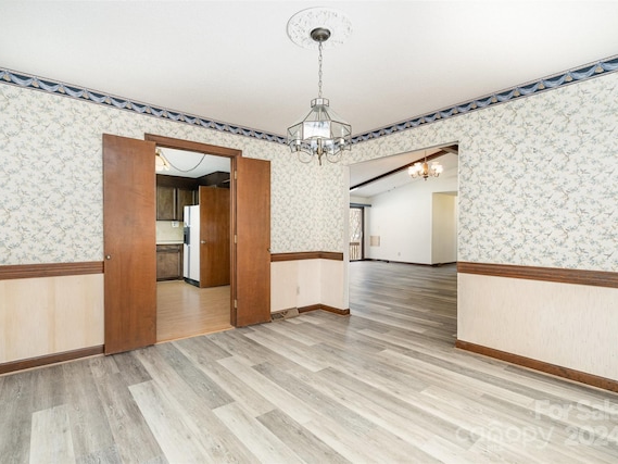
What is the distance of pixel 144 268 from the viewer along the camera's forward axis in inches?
130

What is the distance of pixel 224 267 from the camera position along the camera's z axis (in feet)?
22.4

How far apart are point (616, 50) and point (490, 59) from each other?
89 centimetres

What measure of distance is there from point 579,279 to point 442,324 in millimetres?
1806

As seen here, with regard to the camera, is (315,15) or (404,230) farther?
(404,230)

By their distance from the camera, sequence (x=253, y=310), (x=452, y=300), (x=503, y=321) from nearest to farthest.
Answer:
1. (x=503, y=321)
2. (x=253, y=310)
3. (x=452, y=300)

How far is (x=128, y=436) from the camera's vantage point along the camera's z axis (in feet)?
6.14

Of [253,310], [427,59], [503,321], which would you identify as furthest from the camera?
[253,310]

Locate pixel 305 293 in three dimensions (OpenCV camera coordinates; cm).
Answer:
(-6, 95, 480)

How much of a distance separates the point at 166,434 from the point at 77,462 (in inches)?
17.6

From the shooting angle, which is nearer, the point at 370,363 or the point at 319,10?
the point at 319,10

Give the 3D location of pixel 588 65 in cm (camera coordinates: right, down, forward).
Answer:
(228, -136, 264)

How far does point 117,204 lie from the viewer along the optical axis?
10.2ft

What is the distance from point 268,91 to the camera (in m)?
3.09

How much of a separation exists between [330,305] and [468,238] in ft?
7.34

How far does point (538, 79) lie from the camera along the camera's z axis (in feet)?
9.46

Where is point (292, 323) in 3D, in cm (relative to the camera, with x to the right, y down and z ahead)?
(-23, 124, 424)

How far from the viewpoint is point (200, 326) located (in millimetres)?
4001

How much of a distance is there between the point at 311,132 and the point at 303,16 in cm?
72

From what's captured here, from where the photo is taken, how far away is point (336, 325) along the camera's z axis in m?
4.14

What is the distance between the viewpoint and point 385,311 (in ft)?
16.0

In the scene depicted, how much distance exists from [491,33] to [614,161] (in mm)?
1452

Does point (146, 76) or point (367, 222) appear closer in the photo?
point (146, 76)
